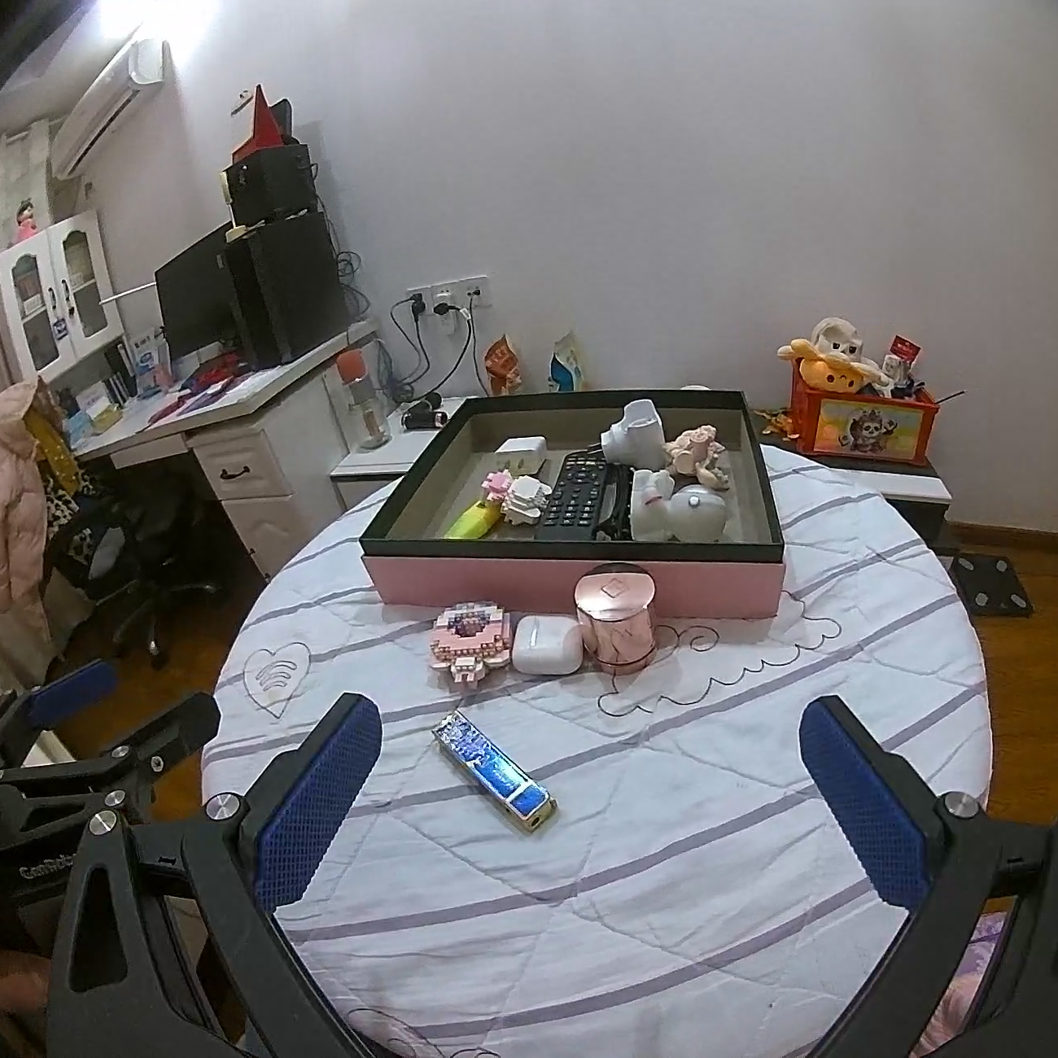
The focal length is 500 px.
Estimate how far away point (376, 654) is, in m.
0.320
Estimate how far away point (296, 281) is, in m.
0.957
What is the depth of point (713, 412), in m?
0.461
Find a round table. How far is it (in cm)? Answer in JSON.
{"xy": [678, 814], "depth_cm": 22.1}
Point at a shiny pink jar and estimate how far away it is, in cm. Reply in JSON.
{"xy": [614, 617], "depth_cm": 26.7}
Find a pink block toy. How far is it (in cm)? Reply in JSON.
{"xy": [469, 638], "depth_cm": 29.6}
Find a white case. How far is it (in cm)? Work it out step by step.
Position in the image: (547, 645)
Opposite edges: (514, 644), (584, 646)
Span in the image = sqrt((584 - 514)^2 + (646 - 644)^2) = 70 px
Physical span ≈ 4.2 cm
Distance = focal length * physical span / span in the image = 500 * 4.2 / 70 = 30.0 cm
